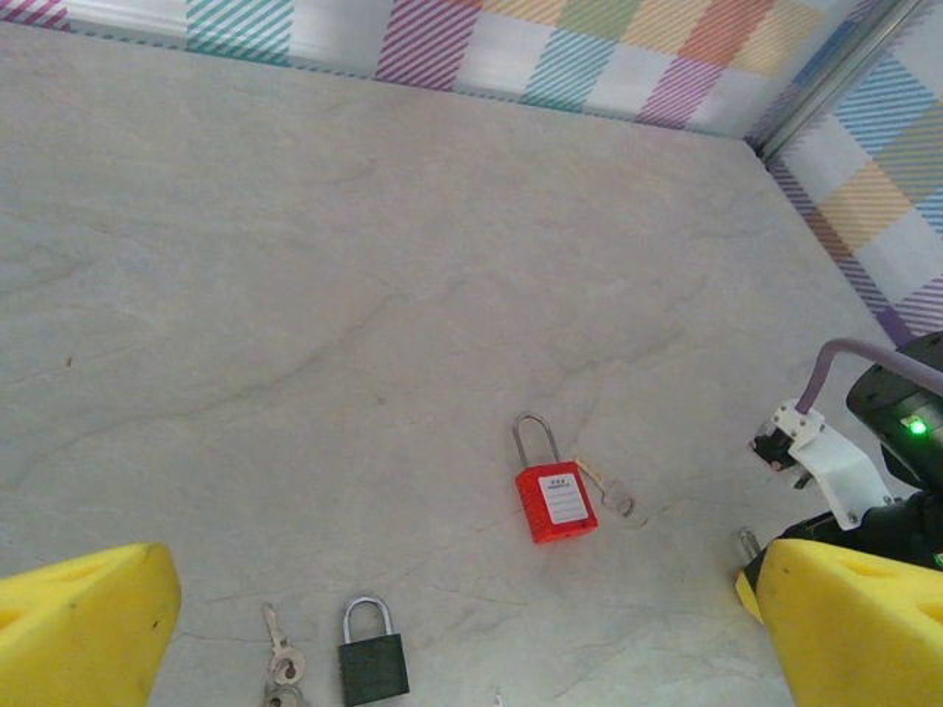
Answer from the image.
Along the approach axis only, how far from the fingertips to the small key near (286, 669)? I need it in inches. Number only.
4.6
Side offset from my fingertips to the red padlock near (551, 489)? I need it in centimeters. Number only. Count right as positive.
5.6
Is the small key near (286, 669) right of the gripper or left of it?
left
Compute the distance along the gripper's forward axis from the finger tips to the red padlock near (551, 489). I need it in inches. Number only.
8.8
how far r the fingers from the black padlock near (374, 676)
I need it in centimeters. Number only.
23.1
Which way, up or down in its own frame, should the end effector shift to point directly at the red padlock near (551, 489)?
down
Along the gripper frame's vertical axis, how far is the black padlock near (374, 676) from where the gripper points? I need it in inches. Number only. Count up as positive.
-7.6
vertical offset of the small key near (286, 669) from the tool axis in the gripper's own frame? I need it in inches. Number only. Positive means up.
-7.4
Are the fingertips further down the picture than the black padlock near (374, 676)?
no
